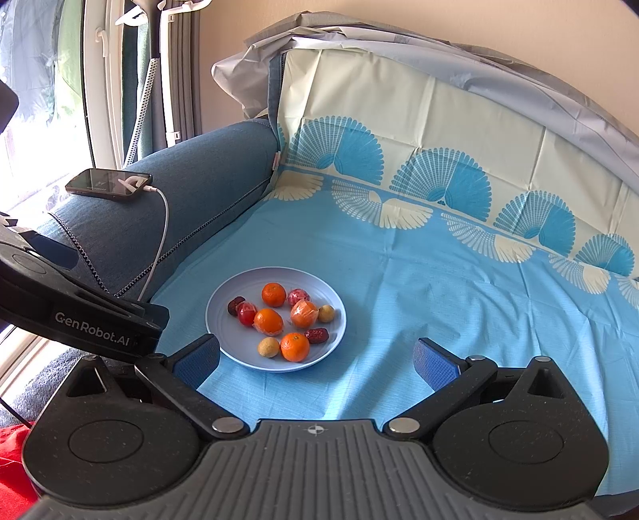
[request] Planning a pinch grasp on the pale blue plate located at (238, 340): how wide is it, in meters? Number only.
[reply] 0.199
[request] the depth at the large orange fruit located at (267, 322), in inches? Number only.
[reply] 15.4
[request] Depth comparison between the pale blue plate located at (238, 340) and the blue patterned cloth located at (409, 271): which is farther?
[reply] blue patterned cloth
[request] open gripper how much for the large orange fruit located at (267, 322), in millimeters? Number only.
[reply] 42
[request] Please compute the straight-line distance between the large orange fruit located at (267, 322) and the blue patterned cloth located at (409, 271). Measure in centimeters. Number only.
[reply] 29.8
